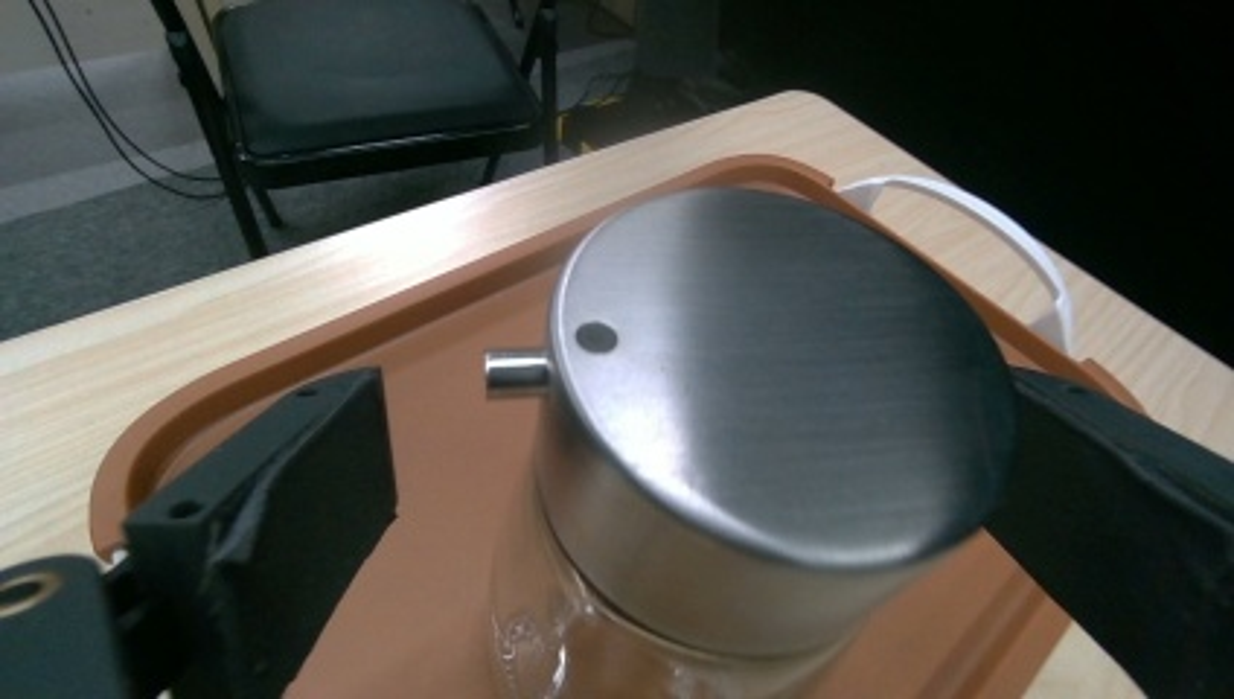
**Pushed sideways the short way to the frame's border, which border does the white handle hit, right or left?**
Right.

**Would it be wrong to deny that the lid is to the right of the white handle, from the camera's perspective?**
No.

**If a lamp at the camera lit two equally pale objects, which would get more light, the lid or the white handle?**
The lid.

